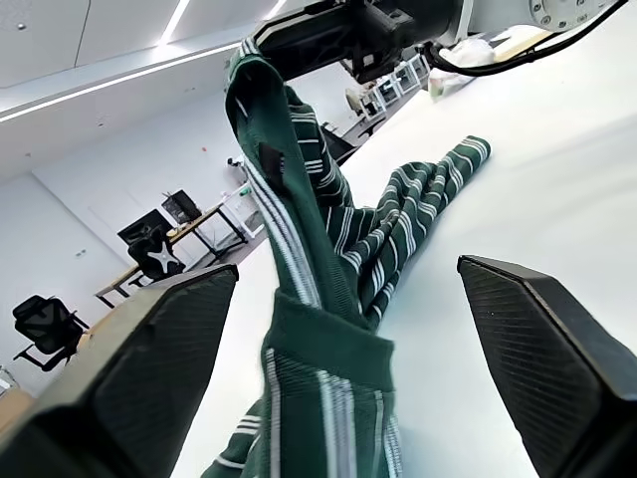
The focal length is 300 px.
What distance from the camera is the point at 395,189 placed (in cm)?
35.1

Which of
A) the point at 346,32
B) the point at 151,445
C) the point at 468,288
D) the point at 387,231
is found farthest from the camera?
the point at 387,231

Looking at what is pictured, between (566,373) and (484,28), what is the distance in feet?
0.931

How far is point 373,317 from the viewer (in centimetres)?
24.1

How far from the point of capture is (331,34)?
194mm

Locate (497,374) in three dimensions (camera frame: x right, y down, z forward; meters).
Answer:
(0.043, 0.031, 0.078)

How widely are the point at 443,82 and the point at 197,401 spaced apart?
0.880 metres

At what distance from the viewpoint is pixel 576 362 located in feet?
0.174

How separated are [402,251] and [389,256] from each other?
0.016m

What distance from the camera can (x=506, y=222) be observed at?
0.260 m

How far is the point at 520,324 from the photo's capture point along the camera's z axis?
6.8 centimetres

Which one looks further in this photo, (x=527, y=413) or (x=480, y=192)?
(x=480, y=192)

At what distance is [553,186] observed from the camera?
26.4cm

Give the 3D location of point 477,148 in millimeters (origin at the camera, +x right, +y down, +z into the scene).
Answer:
(183, -131, 371)

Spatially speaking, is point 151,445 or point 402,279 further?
point 402,279

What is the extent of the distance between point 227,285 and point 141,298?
2.7 centimetres

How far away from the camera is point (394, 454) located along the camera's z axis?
146 mm

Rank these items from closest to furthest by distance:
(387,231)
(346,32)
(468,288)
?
(468,288), (346,32), (387,231)

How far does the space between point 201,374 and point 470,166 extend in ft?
1.226

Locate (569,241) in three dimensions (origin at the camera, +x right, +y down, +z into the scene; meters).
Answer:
(0.164, -0.009, 0.206)

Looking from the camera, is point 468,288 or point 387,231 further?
point 387,231

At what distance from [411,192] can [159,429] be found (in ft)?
1.048

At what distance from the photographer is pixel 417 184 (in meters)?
0.347
